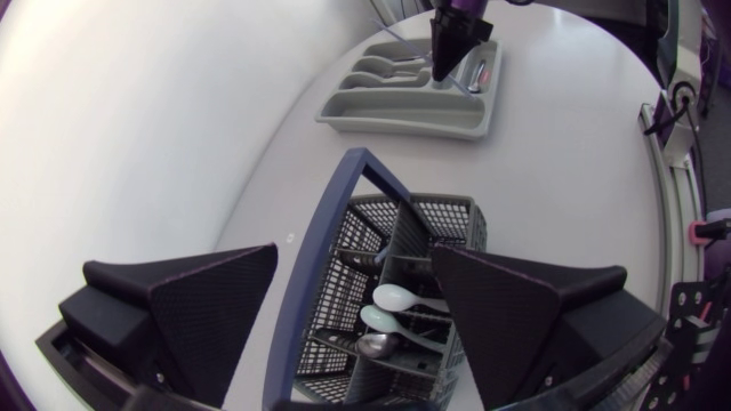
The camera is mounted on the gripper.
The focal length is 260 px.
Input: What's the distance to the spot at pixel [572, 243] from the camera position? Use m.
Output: 0.228 meters.
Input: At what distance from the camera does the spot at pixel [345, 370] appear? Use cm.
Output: 25.4 centimeters.
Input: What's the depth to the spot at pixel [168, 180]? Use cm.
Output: 51.3 centimeters.
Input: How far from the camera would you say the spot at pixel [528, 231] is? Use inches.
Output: 10.7 inches.
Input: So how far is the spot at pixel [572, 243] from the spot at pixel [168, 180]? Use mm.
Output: 779 millimeters.
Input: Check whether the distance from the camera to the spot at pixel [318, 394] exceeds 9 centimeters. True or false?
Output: True.
